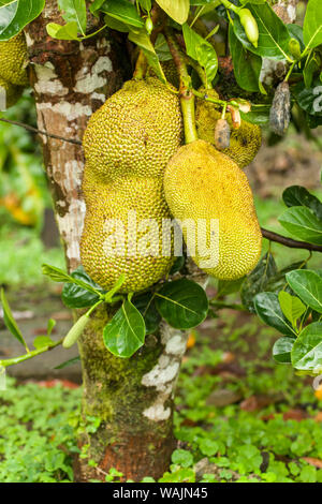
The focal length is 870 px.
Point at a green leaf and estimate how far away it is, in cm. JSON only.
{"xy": [245, 64], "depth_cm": 180.7}
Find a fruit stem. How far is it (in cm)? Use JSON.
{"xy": [184, 88], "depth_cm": 178.0}
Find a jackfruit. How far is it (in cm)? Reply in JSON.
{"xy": [130, 186], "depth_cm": 177.9}
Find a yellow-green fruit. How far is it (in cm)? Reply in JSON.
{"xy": [216, 206], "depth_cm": 164.9}
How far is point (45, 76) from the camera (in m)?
2.027
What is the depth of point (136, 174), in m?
1.776
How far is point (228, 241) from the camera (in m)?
1.645
